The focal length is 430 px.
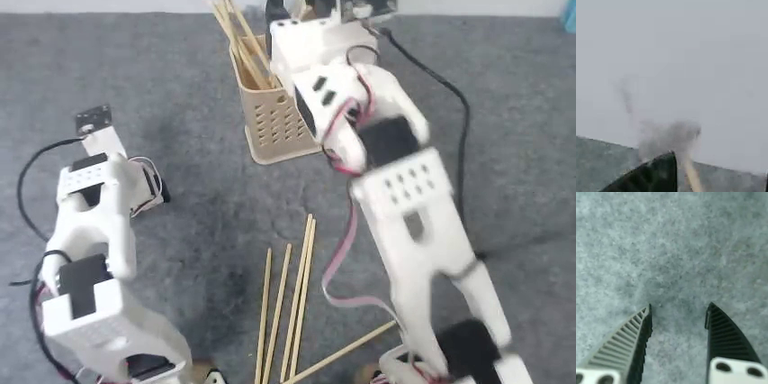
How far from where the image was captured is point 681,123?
52.6 centimetres

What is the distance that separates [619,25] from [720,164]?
20.7 centimetres

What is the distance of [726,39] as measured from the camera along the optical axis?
42.4 cm

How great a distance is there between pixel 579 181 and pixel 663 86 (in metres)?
0.16

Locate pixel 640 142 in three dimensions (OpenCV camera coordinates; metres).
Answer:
(-0.043, 0.062, 0.589)

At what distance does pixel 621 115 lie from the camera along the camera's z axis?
57.4 centimetres

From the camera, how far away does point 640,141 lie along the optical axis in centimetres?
58.6

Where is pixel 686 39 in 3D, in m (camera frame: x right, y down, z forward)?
(0.015, -0.059, 0.448)

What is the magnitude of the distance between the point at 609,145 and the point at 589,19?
6.89 inches

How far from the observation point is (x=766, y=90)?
17.16 inches

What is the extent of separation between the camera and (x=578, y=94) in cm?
59.4

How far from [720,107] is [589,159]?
0.20 meters

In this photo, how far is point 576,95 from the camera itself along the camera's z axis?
0.60 metres

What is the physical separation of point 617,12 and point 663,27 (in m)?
0.06

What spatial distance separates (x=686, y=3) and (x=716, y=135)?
167 millimetres

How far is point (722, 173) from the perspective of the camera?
0.52m

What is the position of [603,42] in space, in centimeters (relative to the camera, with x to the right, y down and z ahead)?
(-8.1, -6.3, 51.0)

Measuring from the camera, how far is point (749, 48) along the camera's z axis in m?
0.42
